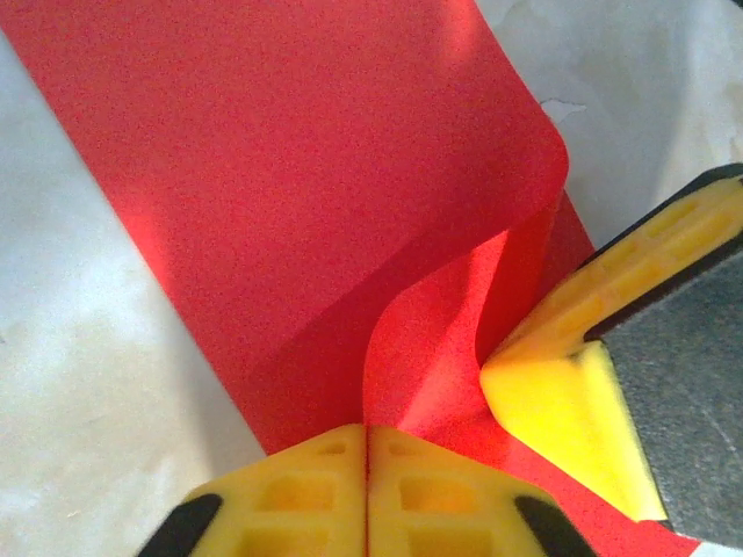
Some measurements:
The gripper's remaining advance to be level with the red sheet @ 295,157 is 2.8 cm.
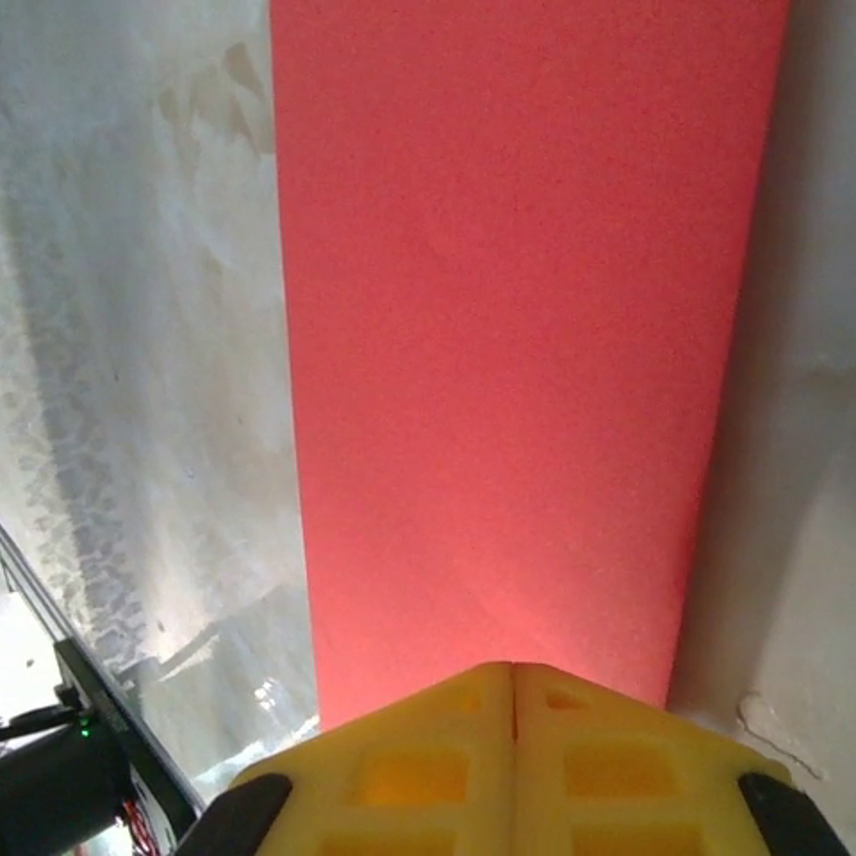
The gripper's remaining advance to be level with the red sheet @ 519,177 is 2.8 cm.
